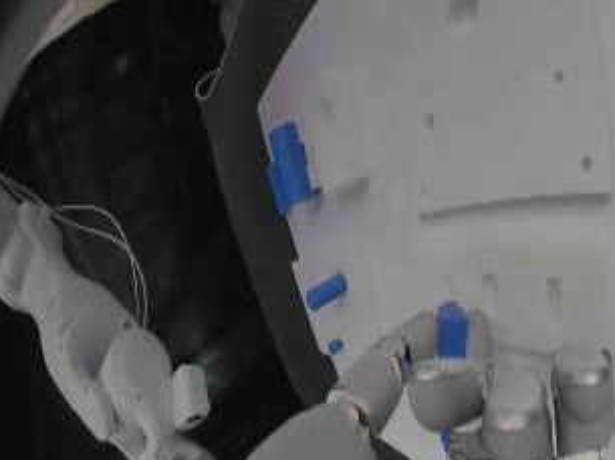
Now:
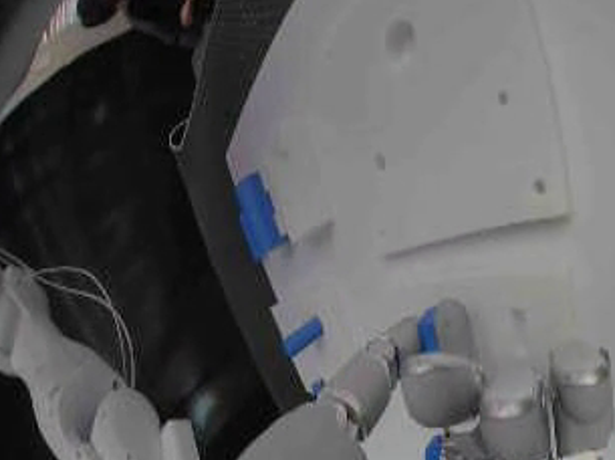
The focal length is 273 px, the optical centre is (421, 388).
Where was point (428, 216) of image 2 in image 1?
[473, 179]
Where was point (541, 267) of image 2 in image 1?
[579, 241]
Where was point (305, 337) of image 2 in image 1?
[326, 293]
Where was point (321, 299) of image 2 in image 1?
[348, 255]
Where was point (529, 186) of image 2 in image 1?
[576, 162]
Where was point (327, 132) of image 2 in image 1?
[373, 88]
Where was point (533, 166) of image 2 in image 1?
[581, 144]
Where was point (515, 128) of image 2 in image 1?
[567, 106]
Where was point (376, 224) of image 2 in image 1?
[416, 183]
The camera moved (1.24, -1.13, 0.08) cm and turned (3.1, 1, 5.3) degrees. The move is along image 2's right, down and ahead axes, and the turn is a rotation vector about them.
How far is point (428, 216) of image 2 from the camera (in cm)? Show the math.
In image 1: (473, 179)
Lens distortion: too large to triangulate
Estimated depth ≈ 12.2 cm
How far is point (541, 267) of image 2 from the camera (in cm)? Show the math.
In image 1: (579, 241)
Lens distortion: too large to triangulate
Estimated depth ≈ 10.7 cm
